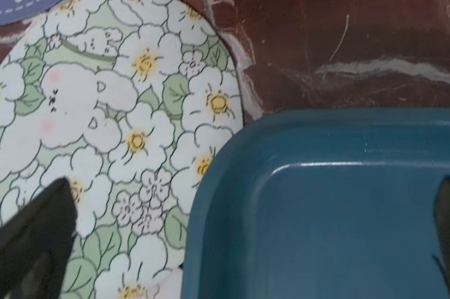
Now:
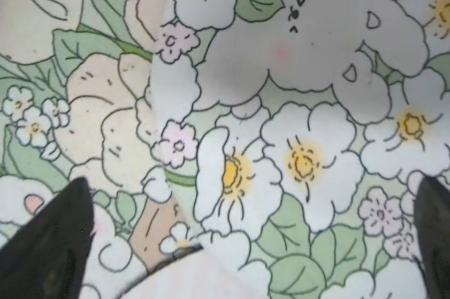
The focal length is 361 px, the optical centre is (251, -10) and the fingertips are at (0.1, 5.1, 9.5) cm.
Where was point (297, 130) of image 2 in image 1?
[64, 172]
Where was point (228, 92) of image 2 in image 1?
[16, 163]
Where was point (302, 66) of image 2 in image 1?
[61, 129]
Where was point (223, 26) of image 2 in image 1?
[8, 123]
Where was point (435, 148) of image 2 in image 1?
[154, 150]
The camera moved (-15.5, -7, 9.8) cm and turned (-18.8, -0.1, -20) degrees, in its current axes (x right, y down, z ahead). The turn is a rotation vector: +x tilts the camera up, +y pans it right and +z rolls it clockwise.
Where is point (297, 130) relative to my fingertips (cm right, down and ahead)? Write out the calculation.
Match in image 1: (64, 172)
Lens distortion: small
Corrected for the turn = (64, 172) rotated by (18.8, 0.1, 20) degrees = (51, -24)
Disparity in x = 51 − 297 = -246 px
Pixels from centre = 51 − 251 = -200 px
Depth = (focal length × move right − pixels from centre × move ahead) / disparity = (361 × (-15.5) − (-200) × 9.8) / (-246) = (-5595.5 − (-1960)) / (-246) = -3635.5 / (-246) = 14.8 cm
Right of the camera ≈ 1.9 cm
Down from the camera ≈ 5.4 cm
Offset = (right, down, depth) − fingertips = (1.9, 5.4, 14.8) − (0.1, 5.1, 9.5) = (1.8, 0.3, 5.3) cm
Would closing now pinch that exact spot? no
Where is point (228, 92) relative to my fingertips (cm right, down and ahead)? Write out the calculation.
Match in image 1: (16, 163)
Lens distortion: small
Corrected for the turn = (16, 163) rotated by (18.8, 0.1, 20) degrees = (8, -47)
Disparity in x = 8 − 228 = -220 px
Pixels from centre = 8 − 251 = -243 px
Depth = (focal length × move right − pixels from centre × move ahead) / disparity = (361 × (-15.5) − (-243) × 9.8) / (-220) = (-5595.5 − (-2381.4)) / (-220) = -3214.1 / (-220) = 14.6 cm
Right of the camera ≈ -0.9 cm
Down from the camera ≈ 3.9 cm
Offset = (right, down, depth) − fingertips = (-0.9, 3.9, 14.6) − (0.1, 5.1, 9.5) = (-1.0, -1.2, 5.1) cm
Would closing now pinch that exact spot? no
